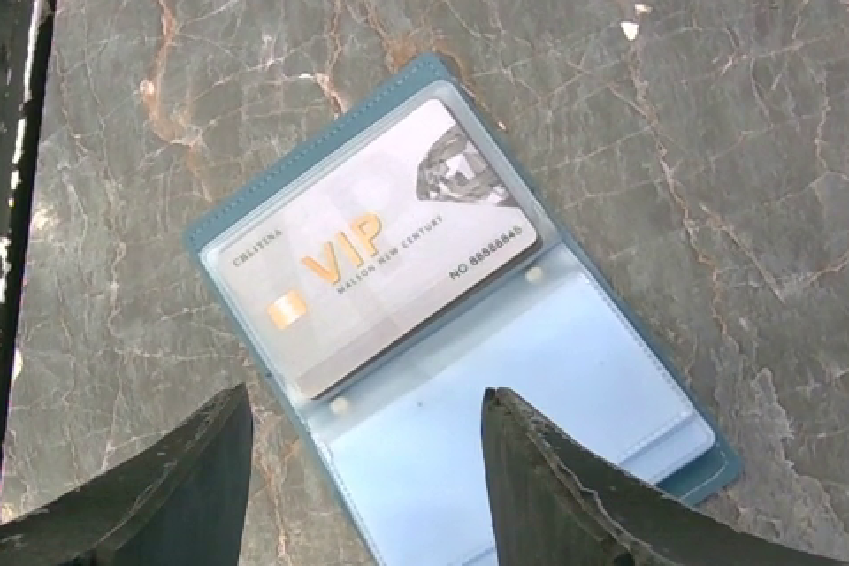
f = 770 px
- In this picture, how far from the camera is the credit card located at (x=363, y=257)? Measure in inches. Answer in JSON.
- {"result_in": 9.1}
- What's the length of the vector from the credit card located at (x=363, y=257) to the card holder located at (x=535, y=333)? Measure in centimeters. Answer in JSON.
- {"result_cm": 5.6}
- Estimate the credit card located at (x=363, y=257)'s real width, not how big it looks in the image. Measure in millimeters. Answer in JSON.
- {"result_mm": 55}
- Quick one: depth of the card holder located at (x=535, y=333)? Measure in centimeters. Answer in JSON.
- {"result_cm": 22.2}
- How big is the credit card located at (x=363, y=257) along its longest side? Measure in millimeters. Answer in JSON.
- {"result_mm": 88}
